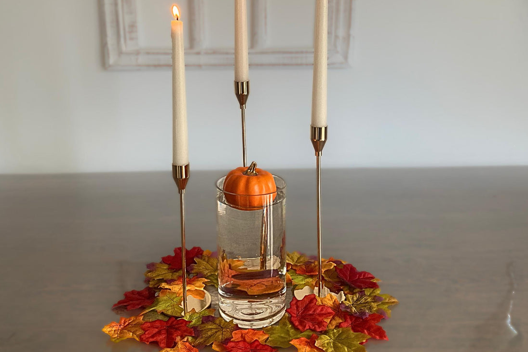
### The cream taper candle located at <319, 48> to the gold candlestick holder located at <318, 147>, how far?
15 centimeters

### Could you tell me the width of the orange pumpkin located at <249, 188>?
Somewhere near 7 centimeters.

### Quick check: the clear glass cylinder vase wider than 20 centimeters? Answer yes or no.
No.

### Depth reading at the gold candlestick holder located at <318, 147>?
That's 125 centimeters.

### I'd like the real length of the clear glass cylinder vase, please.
19 centimeters, roughly.

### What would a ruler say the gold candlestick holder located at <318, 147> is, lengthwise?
Looks like 25 centimeters.

